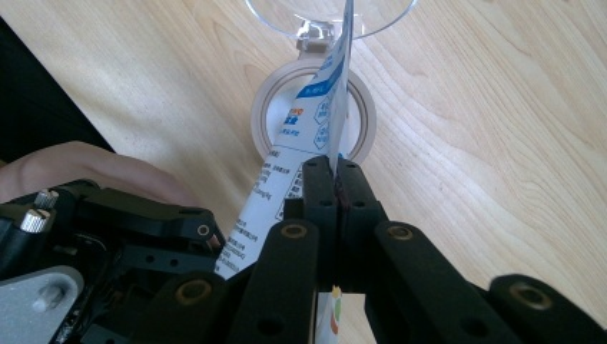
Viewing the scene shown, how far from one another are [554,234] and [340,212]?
33.2cm

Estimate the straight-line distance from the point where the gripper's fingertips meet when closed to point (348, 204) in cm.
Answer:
2.9

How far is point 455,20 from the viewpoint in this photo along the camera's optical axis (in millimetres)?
291

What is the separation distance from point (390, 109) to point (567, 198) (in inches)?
7.96

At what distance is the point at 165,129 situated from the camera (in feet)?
0.90

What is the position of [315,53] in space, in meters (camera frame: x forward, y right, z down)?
(0.193, 0.008, -0.073)

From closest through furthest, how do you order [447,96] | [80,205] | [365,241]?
1. [365,241]
2. [80,205]
3. [447,96]

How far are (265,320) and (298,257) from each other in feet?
0.06

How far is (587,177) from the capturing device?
0.31 m

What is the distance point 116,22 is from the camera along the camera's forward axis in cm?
26.7

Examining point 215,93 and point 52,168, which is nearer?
point 52,168

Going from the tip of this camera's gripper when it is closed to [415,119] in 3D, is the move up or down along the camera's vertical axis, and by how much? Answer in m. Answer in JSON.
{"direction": "up", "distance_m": 0.056}

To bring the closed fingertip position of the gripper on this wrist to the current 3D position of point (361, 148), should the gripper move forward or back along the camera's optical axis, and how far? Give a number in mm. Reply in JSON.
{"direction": "forward", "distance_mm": 83}

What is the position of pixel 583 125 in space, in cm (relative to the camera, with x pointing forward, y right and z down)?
(30.6, 27.7, -4.6)

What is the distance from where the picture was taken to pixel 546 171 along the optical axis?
0.30 metres

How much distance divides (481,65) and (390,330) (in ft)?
1.00

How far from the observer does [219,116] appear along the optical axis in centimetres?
27.8

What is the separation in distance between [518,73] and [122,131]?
1.222ft

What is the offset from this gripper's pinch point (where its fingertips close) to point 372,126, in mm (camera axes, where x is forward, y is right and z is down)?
(85, 35, -35)

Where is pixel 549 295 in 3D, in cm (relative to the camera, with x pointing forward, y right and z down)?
(5.6, 4.4, 2.2)

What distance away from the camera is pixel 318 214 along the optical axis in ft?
0.27

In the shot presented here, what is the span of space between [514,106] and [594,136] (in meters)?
0.09

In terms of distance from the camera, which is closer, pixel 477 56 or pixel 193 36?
pixel 193 36

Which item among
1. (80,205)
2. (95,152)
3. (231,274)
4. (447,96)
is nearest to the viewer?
(80,205)

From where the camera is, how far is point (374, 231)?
0.250ft

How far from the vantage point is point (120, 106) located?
0.889 ft

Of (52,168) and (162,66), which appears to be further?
(162,66)
